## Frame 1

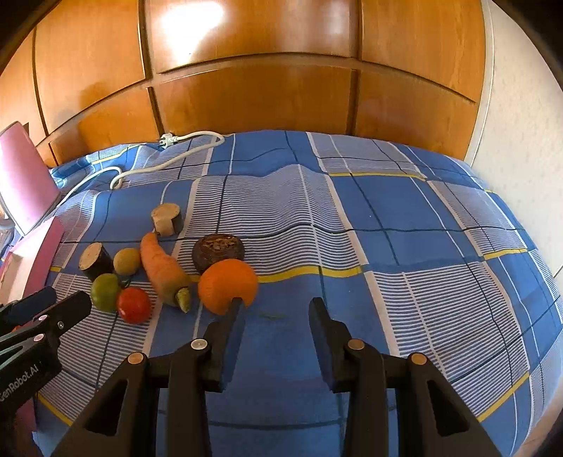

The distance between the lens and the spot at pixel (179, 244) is 20 centimetres.
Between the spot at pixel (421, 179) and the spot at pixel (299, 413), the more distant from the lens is the spot at pixel (421, 179).
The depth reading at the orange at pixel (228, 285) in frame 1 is 13 centimetres.
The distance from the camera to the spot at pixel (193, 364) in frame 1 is 6 centimetres.
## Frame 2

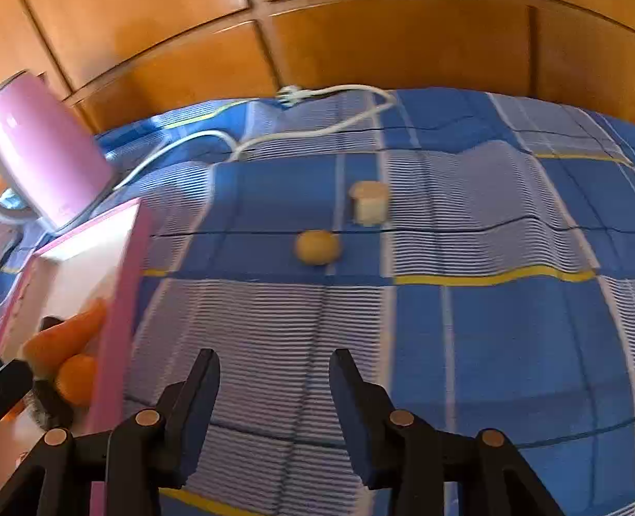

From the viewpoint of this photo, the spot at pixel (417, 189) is 26 centimetres away.
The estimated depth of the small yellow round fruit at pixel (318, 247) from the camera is 22 centimetres.
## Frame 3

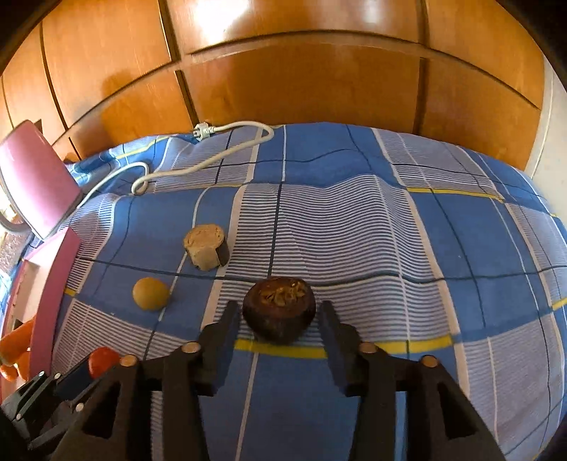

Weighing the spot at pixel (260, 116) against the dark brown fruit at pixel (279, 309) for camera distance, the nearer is the dark brown fruit at pixel (279, 309).
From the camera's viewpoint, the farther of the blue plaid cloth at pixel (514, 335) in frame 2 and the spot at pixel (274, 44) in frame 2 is the spot at pixel (274, 44) in frame 2.
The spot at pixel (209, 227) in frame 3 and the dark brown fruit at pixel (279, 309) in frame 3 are 9 centimetres apart.
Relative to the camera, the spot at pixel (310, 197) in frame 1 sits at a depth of 22 centimetres.
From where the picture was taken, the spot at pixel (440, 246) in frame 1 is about 18 centimetres away.
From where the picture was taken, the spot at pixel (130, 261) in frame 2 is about 24 centimetres away.
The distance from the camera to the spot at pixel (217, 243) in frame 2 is 26 centimetres.
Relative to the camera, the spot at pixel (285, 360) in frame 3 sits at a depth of 12 centimetres.
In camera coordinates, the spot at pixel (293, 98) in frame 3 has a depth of 28 centimetres.
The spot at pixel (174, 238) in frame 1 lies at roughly 20 centimetres from the camera.
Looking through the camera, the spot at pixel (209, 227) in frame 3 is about 16 centimetres away.
